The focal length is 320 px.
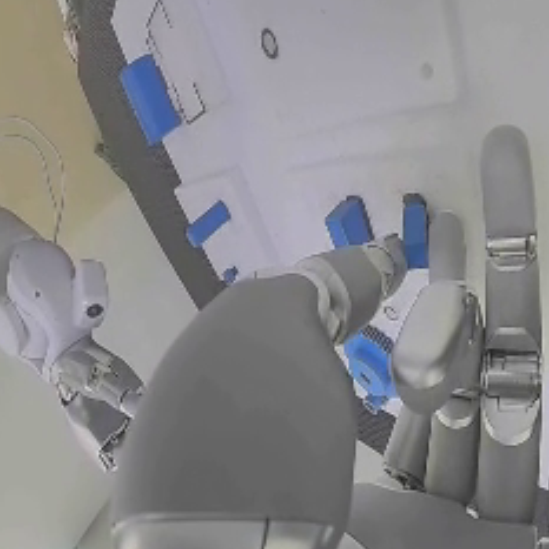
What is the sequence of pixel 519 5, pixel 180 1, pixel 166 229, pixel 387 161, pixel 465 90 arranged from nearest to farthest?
1. pixel 519 5
2. pixel 465 90
3. pixel 387 161
4. pixel 180 1
5. pixel 166 229

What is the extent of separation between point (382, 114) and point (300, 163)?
6.6cm

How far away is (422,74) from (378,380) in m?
0.171

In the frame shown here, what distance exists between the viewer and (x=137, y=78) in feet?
0.840

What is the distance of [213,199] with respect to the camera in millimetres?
288

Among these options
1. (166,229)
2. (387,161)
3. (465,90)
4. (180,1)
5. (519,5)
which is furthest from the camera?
(166,229)

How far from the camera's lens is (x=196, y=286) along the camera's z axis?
0.599 m

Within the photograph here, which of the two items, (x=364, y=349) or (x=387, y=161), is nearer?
(x=387, y=161)

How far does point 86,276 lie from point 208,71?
236 mm

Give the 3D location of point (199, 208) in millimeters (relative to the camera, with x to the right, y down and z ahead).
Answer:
(-78, -53, 331)

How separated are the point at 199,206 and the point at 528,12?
0.988 feet

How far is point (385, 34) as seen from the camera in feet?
0.331

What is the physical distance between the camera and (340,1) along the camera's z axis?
0.108 m

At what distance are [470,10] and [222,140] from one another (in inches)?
7.65

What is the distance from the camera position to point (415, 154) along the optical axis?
118mm

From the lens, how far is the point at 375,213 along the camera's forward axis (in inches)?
5.91

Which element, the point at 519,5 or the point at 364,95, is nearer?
the point at 519,5

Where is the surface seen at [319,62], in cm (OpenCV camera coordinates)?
(1.6, -7.5, 13.2)

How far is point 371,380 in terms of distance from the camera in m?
0.226

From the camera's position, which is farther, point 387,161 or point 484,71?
point 387,161

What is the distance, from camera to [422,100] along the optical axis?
0.103 metres

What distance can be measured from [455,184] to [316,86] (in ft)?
0.239

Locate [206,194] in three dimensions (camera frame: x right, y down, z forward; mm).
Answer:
(-64, -58, 297)
